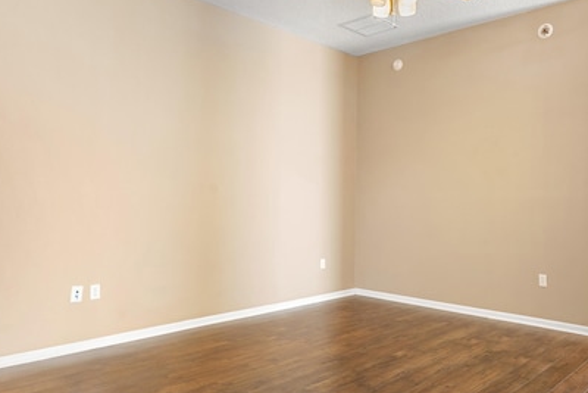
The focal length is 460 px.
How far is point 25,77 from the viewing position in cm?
361

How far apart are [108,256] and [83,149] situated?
875 mm

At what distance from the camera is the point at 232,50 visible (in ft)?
15.5

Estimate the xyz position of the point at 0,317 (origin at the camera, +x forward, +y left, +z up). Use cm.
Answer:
(347, 200, -84)

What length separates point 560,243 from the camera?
4.03m

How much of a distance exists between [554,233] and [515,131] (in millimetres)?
1085

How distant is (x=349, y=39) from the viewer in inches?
209

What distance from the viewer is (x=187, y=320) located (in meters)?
4.38

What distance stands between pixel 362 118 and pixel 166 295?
321 centimetres

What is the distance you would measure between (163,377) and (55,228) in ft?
4.67

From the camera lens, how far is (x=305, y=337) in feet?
13.1

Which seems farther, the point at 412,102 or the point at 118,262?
the point at 412,102

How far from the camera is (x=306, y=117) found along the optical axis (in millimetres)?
5434

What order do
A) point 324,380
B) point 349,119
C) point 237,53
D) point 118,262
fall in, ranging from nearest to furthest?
point 324,380, point 118,262, point 237,53, point 349,119

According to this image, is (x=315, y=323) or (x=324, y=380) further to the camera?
(x=315, y=323)

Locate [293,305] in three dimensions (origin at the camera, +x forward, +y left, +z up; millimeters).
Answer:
(5206, -12, -1229)

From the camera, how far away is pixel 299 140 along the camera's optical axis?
5355 mm

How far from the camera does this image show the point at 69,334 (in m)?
3.75

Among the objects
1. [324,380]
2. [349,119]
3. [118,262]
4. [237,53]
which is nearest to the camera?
[324,380]

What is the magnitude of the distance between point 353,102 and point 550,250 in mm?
3032

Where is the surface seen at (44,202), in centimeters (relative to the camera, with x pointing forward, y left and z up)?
(366, 181, -5)

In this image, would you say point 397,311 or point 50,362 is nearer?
point 50,362

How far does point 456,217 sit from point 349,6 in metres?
2.45
